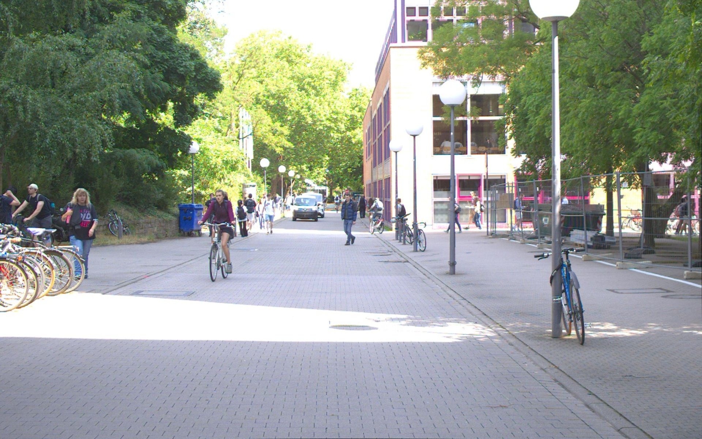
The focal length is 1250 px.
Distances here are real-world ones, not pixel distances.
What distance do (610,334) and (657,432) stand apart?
594cm

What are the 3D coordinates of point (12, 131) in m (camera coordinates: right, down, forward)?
(-9.02, -2.22, 33.60)

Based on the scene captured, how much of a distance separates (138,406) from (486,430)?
2.69m

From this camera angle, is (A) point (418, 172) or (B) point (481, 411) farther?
(A) point (418, 172)

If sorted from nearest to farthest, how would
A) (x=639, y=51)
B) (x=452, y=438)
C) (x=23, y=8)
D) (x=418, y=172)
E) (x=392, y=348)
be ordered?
(x=452, y=438), (x=392, y=348), (x=639, y=51), (x=23, y=8), (x=418, y=172)

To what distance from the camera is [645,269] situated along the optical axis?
25.7 metres

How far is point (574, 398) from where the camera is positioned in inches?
396

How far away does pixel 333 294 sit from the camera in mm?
20977

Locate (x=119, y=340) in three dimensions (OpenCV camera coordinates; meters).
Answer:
(-2.51, 1.36, 13.70)

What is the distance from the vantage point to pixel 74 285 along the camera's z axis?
62.5 feet

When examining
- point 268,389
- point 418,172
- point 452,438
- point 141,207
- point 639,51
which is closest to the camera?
point 452,438

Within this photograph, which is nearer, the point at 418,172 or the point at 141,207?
the point at 141,207

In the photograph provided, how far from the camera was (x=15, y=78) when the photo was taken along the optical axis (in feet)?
112

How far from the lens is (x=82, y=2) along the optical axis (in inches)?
1413

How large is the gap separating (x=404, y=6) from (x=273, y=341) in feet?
166

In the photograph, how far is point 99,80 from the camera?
3594 centimetres

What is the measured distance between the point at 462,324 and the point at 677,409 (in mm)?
6707

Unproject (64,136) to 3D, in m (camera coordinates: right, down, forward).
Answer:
(-7.78, -2.13, 34.27)

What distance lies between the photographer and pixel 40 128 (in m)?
34.4

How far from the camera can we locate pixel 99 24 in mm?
36430

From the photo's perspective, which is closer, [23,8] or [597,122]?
[597,122]

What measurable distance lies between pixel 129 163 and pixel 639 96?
2204 cm

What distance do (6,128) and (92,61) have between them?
8040mm
